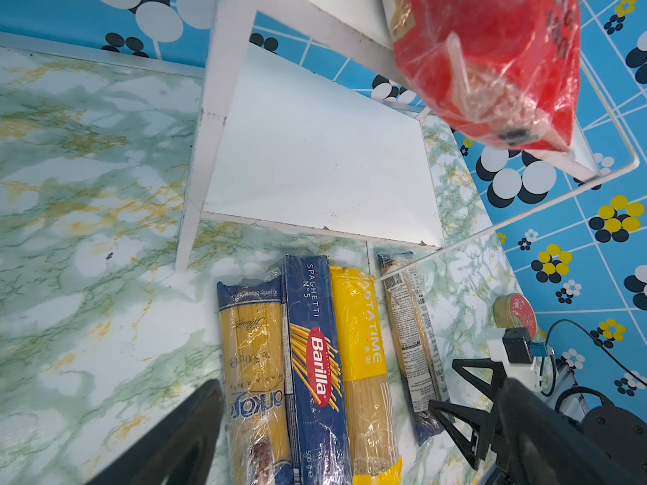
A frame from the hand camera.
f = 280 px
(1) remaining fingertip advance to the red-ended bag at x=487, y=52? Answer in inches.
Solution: 1.3 in
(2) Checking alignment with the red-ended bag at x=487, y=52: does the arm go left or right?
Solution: right
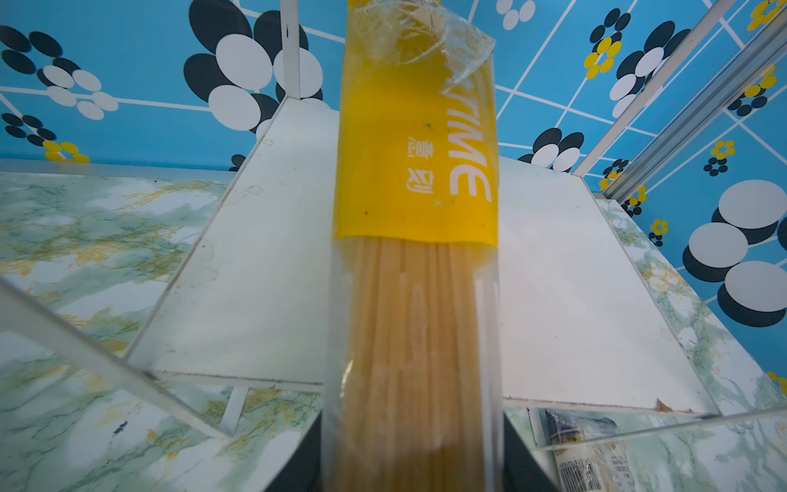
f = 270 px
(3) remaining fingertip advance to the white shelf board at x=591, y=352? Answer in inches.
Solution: 1.9 in
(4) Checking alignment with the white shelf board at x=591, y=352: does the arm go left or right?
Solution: right
